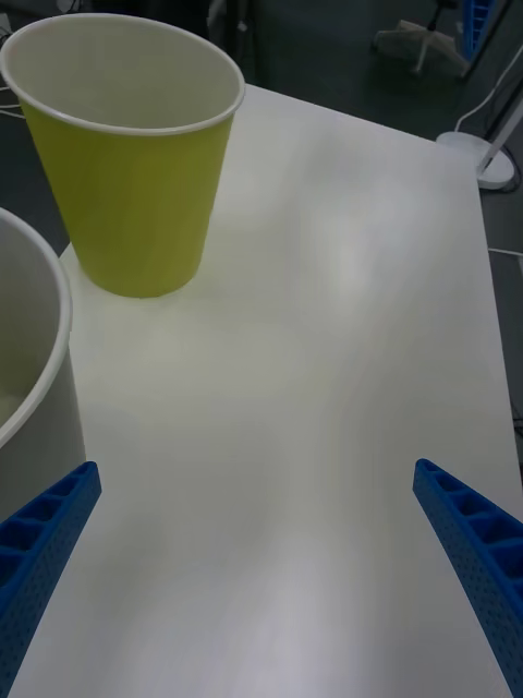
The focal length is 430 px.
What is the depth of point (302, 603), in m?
0.375
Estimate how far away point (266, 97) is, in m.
0.863
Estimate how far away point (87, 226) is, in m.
0.432
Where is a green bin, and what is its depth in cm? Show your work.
Position in the image: (132, 184)
Endpoints: (48, 180), (242, 100)
Size in the image = sqrt((242 - 48)^2 + (180 - 100)^2) = 210 px
Real size: about 19.6 cm
Depth = focal length * real size / size in the image = 430 * 19.6 / 210 = 40.1 cm
